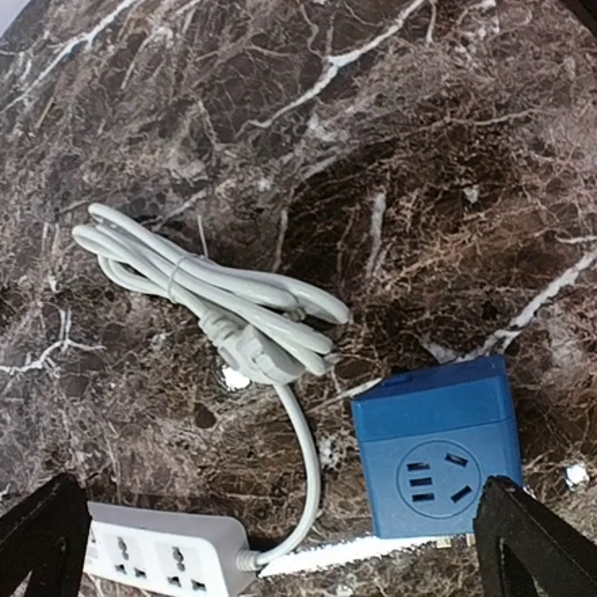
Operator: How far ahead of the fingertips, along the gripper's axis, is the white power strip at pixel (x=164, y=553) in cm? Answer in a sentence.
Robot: The forward distance from the fingertips along the tool axis to the white power strip at pixel (x=164, y=553) is 8.2 cm.
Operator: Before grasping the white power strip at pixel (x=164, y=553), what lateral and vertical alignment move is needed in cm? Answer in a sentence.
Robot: Relative to where the gripper currently aims, the white power strip at pixel (x=164, y=553) lies 7.2 cm left and 17.0 cm down.
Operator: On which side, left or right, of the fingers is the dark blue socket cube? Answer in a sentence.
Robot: In the photo, the dark blue socket cube is found to the right of the gripper.
